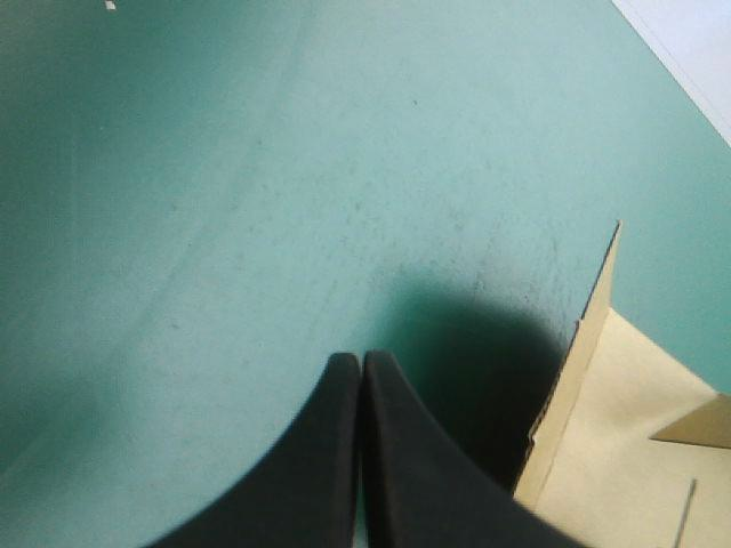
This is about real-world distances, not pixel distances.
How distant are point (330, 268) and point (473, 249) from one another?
0.351ft

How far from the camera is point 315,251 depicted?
289 millimetres

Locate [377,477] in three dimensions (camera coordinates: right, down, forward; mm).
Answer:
(2, 35, 85)

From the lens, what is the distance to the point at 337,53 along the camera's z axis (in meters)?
0.324

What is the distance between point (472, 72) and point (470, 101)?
2.3cm

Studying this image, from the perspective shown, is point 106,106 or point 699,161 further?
point 699,161

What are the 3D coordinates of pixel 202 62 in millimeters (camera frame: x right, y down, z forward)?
(-76, -89, 275)

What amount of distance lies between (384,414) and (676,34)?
589 millimetres

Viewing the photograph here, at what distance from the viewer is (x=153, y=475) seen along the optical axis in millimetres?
226

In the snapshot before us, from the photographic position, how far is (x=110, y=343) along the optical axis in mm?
227

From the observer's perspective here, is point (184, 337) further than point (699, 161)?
No

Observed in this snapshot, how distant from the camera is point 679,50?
554 mm

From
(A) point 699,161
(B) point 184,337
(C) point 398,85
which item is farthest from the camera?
(A) point 699,161

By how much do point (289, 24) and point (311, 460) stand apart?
27.8 centimetres

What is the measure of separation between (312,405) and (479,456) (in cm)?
25.9

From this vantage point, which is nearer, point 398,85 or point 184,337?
point 184,337

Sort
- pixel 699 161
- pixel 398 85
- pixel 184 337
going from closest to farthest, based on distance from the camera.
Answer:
pixel 184 337, pixel 398 85, pixel 699 161

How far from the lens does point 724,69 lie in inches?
22.22

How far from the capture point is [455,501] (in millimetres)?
67

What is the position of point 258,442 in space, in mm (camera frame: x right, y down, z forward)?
(-45, 88, 252)

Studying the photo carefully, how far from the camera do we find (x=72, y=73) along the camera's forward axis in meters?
0.240

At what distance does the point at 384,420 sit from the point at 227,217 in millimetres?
194

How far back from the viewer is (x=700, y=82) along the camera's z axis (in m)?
0.574
